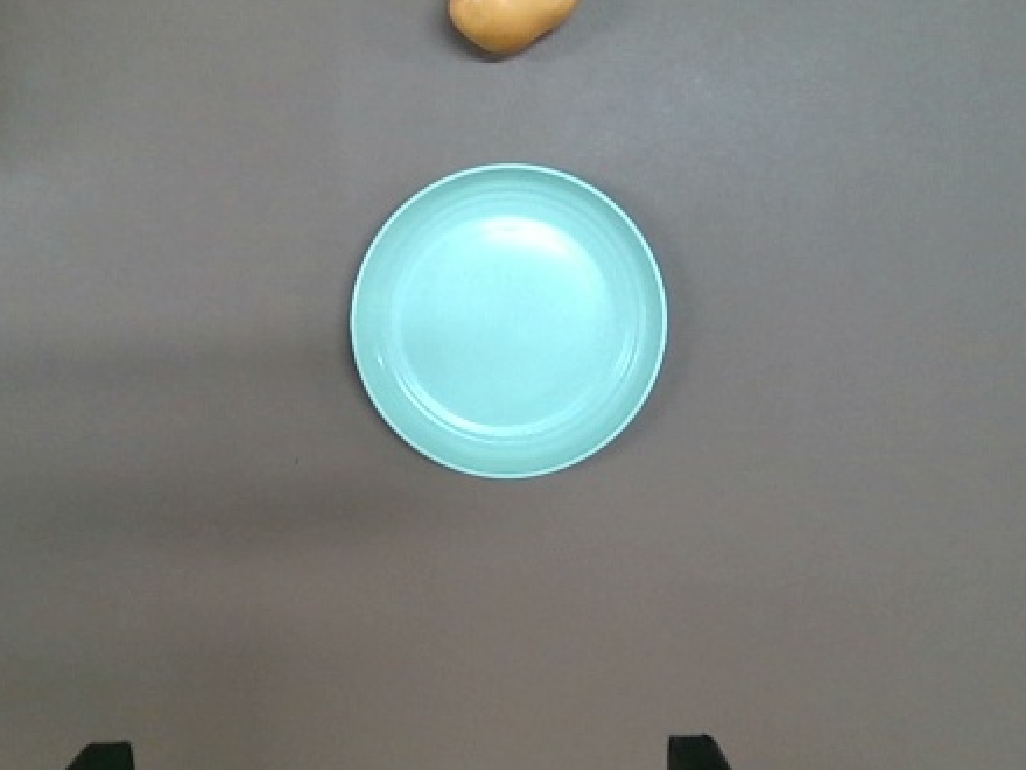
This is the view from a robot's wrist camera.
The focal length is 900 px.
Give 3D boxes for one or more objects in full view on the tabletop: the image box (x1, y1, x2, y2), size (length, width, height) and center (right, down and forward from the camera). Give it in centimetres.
turquoise plate: [352, 163, 667, 478], [19.5, 19.4, 1.6], [-0.3, -3.9, 58.3] cm

